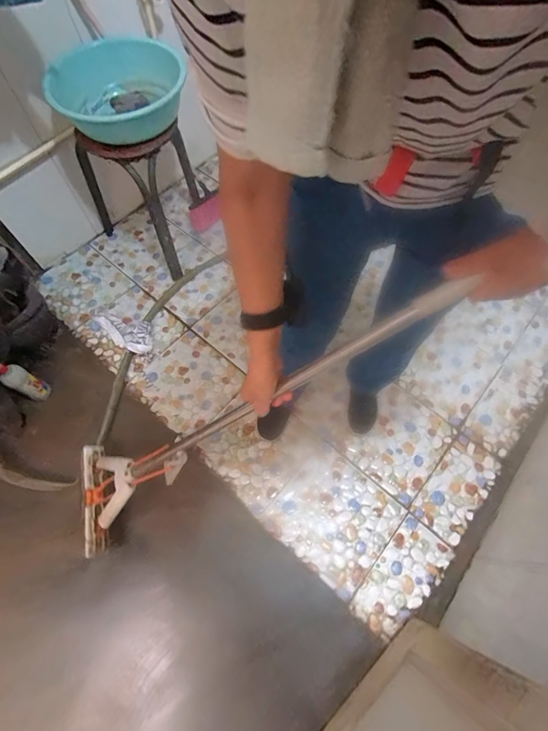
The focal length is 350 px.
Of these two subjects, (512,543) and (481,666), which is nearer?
(481,666)

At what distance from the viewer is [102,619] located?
0.86 meters

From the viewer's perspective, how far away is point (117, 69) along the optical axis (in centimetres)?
104.4

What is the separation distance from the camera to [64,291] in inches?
50.99

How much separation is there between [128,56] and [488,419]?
1522 millimetres

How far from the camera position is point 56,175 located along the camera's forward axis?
1.23 metres

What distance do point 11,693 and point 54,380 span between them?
0.77 m

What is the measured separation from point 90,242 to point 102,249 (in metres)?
0.07

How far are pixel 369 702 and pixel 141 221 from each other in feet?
5.38

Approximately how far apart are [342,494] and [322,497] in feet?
0.19

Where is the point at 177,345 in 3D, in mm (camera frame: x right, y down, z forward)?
(-335, -68, 1217)

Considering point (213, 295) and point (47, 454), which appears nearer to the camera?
point (47, 454)

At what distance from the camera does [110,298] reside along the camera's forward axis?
129.7cm

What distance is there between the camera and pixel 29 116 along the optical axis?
105.4 cm

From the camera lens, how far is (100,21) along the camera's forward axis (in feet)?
3.26

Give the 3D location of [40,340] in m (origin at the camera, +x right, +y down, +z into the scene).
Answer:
(-0.751, -0.081, 1.133)

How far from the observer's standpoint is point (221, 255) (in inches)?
54.59

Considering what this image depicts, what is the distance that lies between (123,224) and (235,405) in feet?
3.00

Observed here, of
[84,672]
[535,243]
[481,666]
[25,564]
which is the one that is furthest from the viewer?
[25,564]

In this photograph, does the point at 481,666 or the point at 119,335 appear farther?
the point at 119,335

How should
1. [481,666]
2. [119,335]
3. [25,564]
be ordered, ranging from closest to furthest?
[481,666] → [25,564] → [119,335]

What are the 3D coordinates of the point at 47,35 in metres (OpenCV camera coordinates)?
(-0.582, -0.847, 0.906)

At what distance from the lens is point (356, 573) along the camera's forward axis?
2.958ft
